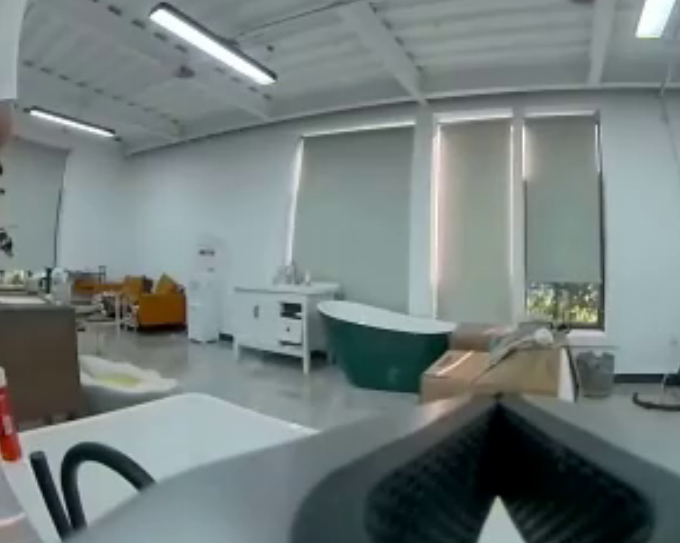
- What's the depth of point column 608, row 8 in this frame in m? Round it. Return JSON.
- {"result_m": 1.4}
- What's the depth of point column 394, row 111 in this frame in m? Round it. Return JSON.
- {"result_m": 3.6}
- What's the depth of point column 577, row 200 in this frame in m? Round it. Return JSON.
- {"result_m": 2.6}
